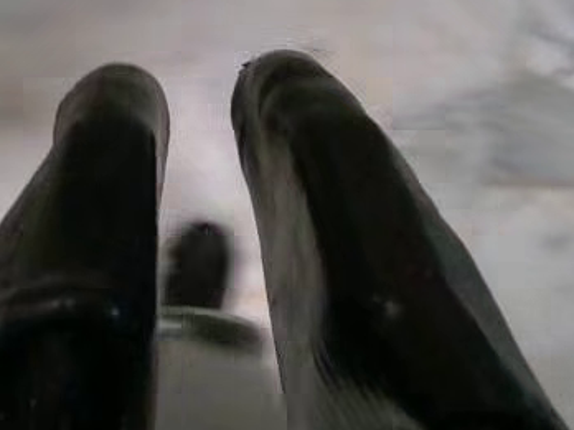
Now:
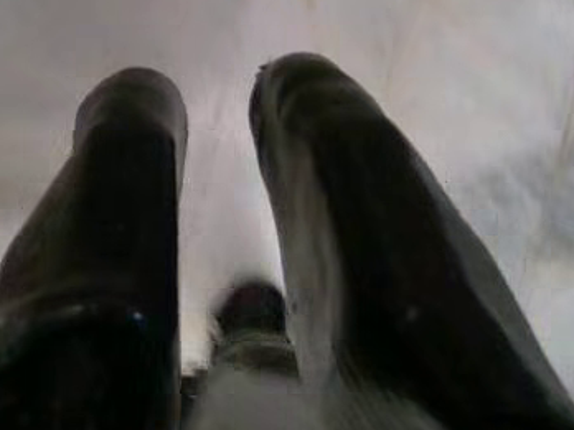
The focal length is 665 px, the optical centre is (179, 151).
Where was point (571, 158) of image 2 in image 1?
[516, 93]
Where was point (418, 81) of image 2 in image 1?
[379, 15]
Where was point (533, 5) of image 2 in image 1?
out of view
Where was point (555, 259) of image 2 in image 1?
[501, 187]
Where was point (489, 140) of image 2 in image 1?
[443, 74]
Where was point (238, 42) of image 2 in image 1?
out of view
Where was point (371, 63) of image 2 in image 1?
out of view
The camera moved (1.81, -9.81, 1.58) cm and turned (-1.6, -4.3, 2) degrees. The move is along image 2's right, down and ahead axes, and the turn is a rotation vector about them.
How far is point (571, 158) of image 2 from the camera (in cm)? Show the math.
Match in image 1: (516, 93)
Lens distortion: small
Corrected for the turn = (516, 93) rotated by (1.6, 4.3, -2) degrees = (580, 58)
Shift in y = 58 - 158 = -100 px
Pixels from centre = 58 - 151 = -93 px
Depth = (focal length * move down - pixels from centre * move ahead) / shift = (665 * (-9.81) - (-93) * 1.58) / (-100) = (-6523.65 - (-146.94)) / (-100) = -6376.71 / (-100) = 63.8 cm
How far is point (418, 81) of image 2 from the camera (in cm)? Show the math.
Match in image 1: (379, 15)
Lens distortion: small
Corrected for the turn = (379, 15) rotated by (1.6, 4.3, -2) degrees = (431, -16)
Shift in y = -16 - 81 = -97 px
Pixels from centre = -16 - 151 = -167 px
Depth = (focal length * move down - pixels from centre * move ahead) / shift = (665 * (-9.81) - (-167) * 1.58) / (-97) = (-6523.65 - (-263.86)) / (-97) = -6259.79 / (-97) = 64.5 cm
